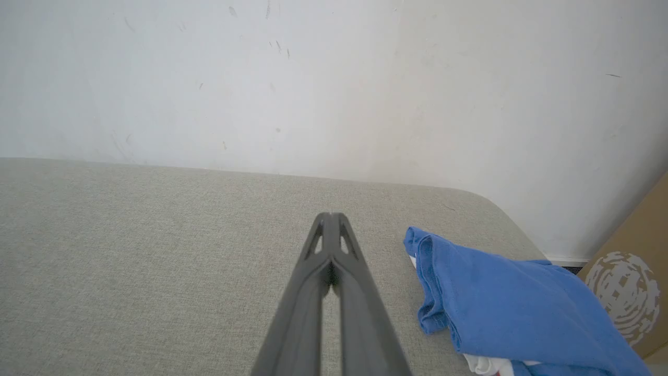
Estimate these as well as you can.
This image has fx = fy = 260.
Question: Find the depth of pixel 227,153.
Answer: approx. 23.8 in

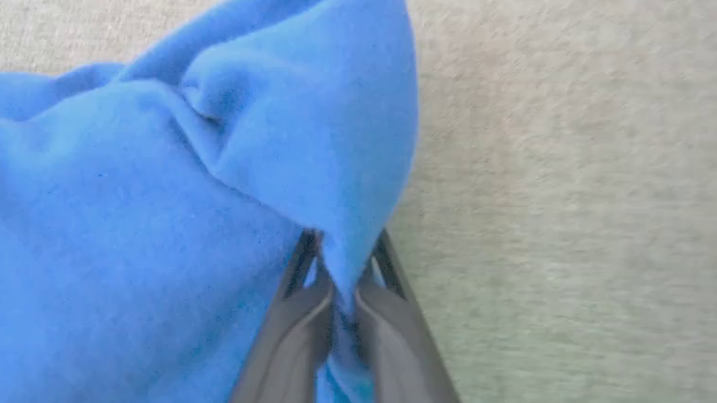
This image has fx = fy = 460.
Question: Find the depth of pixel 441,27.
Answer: approx. 6.1 in

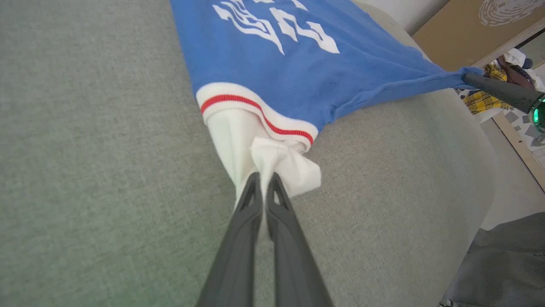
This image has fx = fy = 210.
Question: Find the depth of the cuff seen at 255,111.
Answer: approx. 5.4 in

